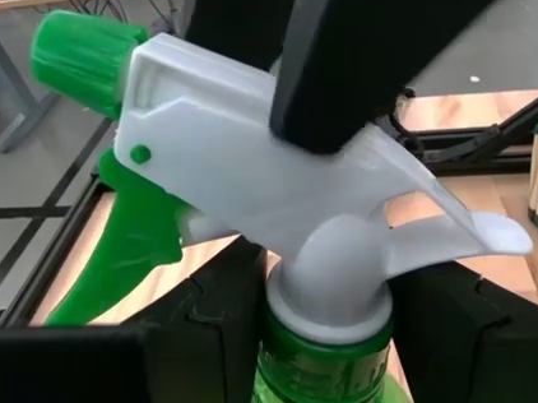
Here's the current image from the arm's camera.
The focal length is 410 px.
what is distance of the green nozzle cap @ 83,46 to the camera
Around 2.5 inches.
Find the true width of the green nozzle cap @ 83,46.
Around 0.6 inches.
